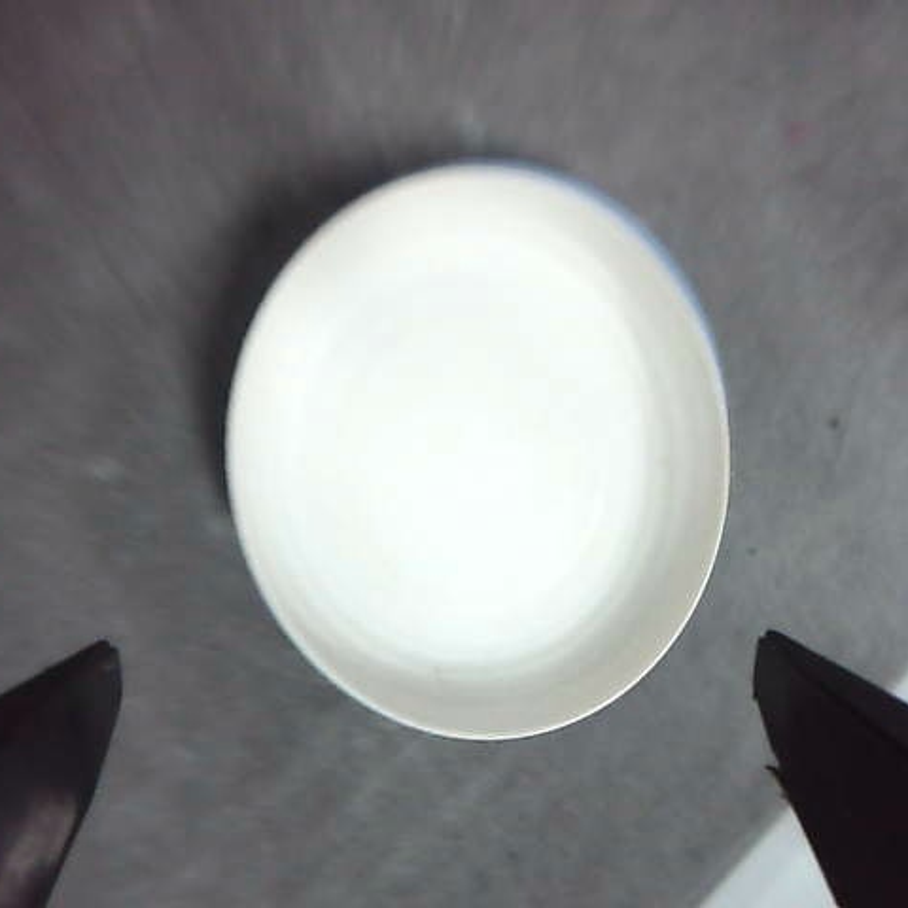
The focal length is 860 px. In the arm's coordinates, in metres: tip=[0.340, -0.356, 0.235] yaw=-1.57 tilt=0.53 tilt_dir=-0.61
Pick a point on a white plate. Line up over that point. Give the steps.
White plate: at (479, 443)
Going straight down, the gripper lands at: (278, 577)
Gap right in the image ≈ 0.082 m
Gap up in the image ≈ 0.050 m
Image right, in the arm's axes = (cos(yaw), sin(yaw)) = (cos(-1.57), sin(-1.57)) = (0.001, -1.000)
Image up, in the arm's axes = (-sin(yaw), cos(yaw)) = (1.000, 0.001)
Move = gap right × image right + gap up × image up = 0.082 × (0.001, -1.000) + 0.050 × (1.000, 0.001) = (0.050, -0.082) m
New position = tip + move = (0.340, -0.356) + (0.050, -0.082) = (0.390, -0.438) m
Distance to move = √(0.050² + (-0.082)²) = 0.096 m
Lined up already (within 0.02 m)? 0.096 ≥ 0.02, so no
